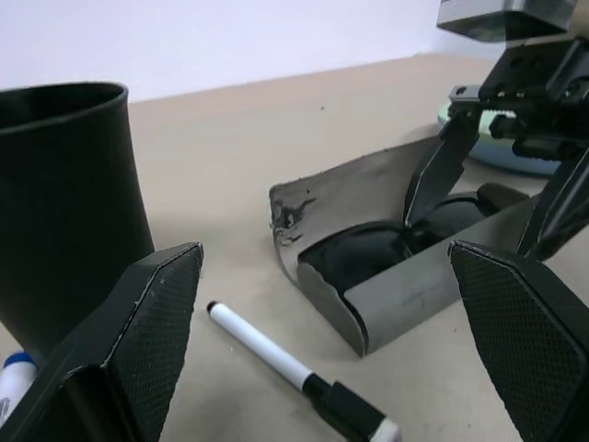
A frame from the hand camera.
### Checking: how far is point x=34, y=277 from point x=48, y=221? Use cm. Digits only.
2.4

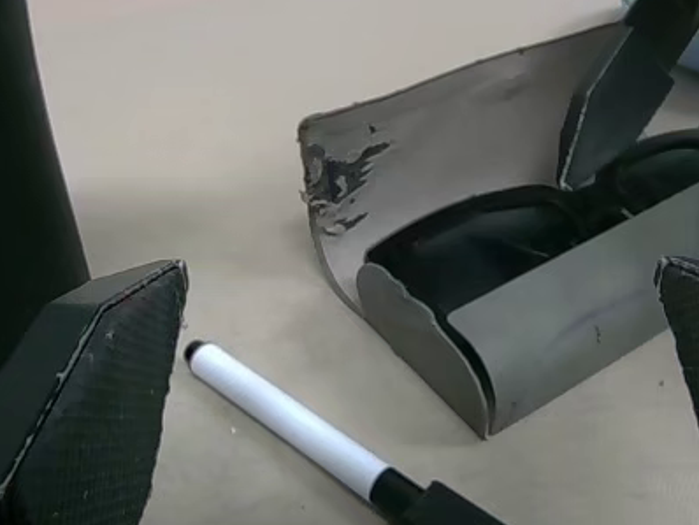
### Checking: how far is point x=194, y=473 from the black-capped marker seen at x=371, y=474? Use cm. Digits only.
4.5

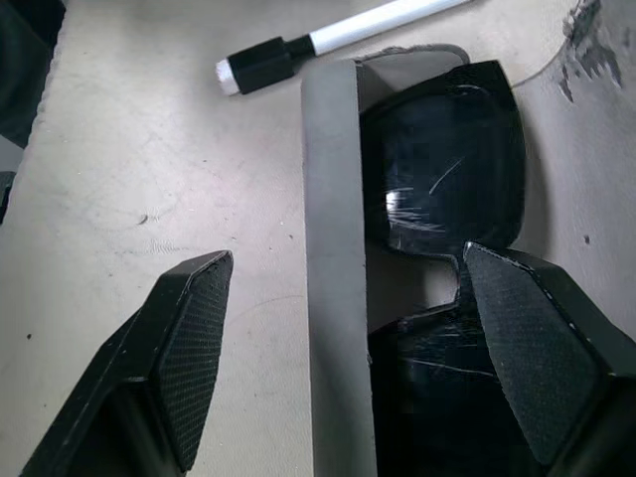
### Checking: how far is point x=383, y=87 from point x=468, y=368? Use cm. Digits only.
9.3

